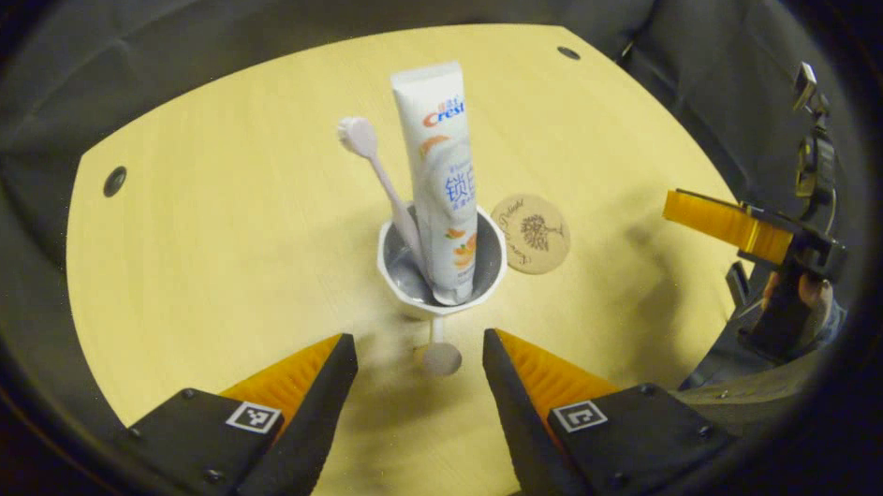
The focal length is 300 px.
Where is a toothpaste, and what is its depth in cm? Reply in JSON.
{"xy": [427, 89], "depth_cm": 11.7}
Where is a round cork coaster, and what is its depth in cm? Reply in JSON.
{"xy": [527, 215], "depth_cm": 29.9}
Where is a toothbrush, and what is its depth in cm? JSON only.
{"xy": [357, 134], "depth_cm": 12.9}
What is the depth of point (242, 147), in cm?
32.6
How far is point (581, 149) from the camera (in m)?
0.356
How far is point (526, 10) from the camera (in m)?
0.492
